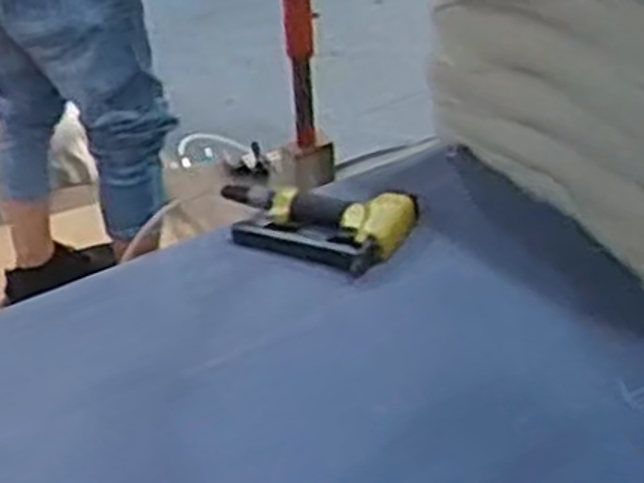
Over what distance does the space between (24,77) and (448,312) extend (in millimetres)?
893

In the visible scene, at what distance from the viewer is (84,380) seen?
1.174m

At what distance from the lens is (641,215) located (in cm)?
114.7

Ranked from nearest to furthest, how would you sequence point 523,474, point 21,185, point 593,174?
point 523,474 < point 593,174 < point 21,185

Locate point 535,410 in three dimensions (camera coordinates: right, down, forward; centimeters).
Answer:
(20.5, 16.2, 102.5)

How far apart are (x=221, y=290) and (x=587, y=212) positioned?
1.446 feet

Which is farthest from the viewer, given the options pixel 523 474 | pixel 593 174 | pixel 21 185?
pixel 21 185

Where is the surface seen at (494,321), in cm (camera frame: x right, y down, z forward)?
(18.1, 8.4, 111.7)

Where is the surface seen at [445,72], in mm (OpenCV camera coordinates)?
(160, -219, 1378)

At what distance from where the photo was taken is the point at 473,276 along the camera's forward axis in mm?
1183

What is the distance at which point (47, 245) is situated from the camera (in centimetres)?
195.5

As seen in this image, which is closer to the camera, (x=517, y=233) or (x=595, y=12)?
(x=595, y=12)

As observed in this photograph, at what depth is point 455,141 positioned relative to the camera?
1.441 m

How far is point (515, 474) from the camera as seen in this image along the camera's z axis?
38.63 inches

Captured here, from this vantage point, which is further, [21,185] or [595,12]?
[21,185]

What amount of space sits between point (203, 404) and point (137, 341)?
0.114 m

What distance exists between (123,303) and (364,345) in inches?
11.33

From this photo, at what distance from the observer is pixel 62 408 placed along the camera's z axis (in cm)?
115.6

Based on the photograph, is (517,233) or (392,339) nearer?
(392,339)

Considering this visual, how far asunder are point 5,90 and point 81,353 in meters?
0.719

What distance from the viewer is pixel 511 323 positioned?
1110 mm

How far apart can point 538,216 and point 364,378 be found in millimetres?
345

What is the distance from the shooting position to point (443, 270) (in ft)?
3.941
